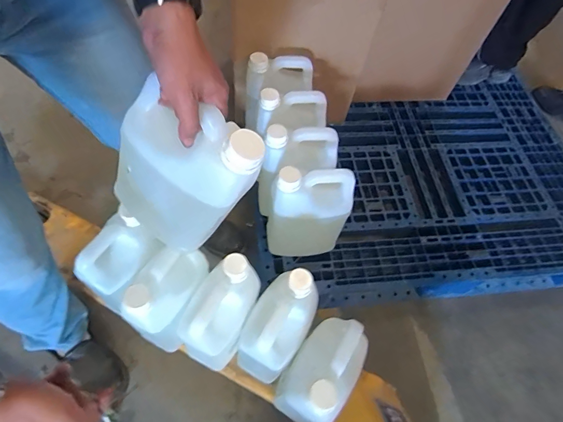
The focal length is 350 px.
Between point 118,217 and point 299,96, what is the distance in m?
0.477

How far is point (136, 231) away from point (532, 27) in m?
1.196

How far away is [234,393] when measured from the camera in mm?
875

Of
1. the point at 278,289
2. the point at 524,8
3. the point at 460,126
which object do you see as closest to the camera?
the point at 278,289

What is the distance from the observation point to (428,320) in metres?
1.030

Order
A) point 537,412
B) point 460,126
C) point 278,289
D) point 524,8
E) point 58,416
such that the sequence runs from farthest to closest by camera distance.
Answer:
point 460,126 → point 524,8 → point 537,412 → point 278,289 → point 58,416

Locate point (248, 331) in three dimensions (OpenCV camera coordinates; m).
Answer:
(-0.060, 0.220, 0.646)

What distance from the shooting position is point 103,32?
0.486 m

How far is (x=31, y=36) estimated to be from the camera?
1.430 feet

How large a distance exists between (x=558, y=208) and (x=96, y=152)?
1.444m

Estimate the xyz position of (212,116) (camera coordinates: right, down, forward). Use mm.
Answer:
(-79, -108, 403)

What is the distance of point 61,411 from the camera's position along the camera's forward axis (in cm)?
34.7

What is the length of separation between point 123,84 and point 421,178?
0.856 m

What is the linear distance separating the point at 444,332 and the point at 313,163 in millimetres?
639

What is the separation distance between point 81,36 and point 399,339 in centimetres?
98.6

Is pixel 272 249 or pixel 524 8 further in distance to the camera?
pixel 524 8

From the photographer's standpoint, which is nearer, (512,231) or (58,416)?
(58,416)

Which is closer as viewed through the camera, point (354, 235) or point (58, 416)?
point (58, 416)

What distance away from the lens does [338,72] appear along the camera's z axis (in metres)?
0.971

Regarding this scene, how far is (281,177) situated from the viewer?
0.700 meters

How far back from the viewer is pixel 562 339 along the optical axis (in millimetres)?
960

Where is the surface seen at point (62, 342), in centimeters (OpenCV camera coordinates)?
(-46.6, 28.1, 75.2)

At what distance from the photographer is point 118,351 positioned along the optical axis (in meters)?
0.886
